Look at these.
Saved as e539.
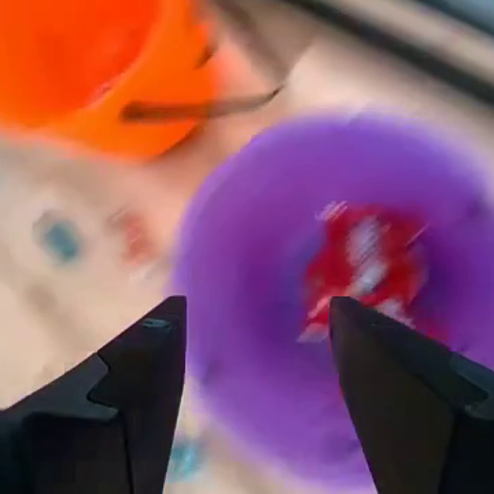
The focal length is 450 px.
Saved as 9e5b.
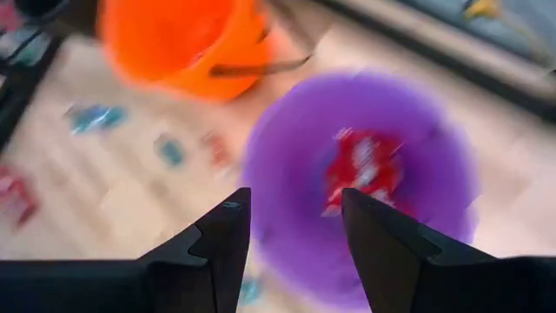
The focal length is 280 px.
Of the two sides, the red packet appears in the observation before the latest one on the right.
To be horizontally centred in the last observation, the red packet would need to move left.
